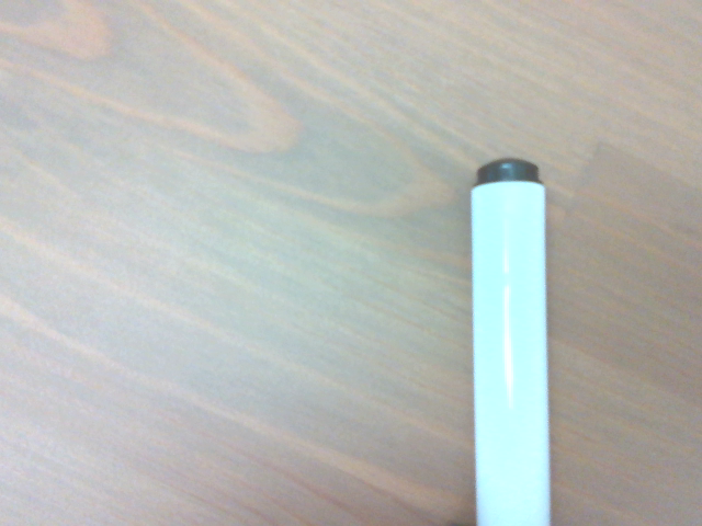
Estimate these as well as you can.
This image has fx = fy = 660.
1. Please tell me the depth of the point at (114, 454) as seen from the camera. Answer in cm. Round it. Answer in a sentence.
The point at (114, 454) appears at a camera distance of 15 cm.
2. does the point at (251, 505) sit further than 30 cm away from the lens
no
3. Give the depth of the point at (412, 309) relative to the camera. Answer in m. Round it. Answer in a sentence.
The z-distance from the camera to the point at (412, 309) is 0.15 m.
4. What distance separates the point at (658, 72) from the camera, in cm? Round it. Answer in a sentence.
The z-distance from the camera to the point at (658, 72) is 16 cm.
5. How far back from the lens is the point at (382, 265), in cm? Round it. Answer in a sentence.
The point at (382, 265) is at a depth of 15 cm.
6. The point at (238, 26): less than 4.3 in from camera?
no
